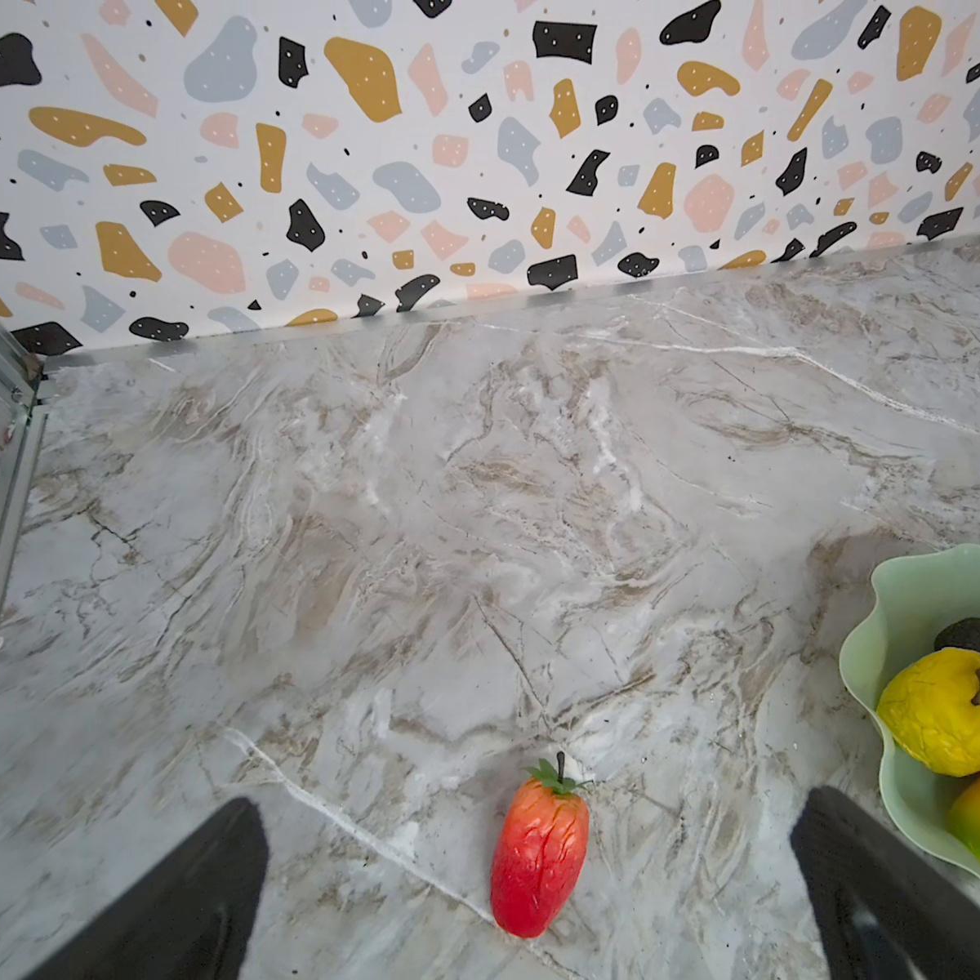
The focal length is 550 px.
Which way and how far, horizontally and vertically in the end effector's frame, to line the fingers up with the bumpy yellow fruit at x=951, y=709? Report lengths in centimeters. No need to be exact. Move 25 cm to the right and 15 cm down.
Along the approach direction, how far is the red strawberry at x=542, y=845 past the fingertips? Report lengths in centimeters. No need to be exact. Something like 12 cm.
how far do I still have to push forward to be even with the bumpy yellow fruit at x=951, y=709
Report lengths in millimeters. That'd be 170 mm.
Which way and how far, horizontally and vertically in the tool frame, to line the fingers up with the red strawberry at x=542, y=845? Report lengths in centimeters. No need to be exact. The in-plane displacement from the gripper axis to the red strawberry at x=542, y=845 amounts to 1 cm to the right and 19 cm down.
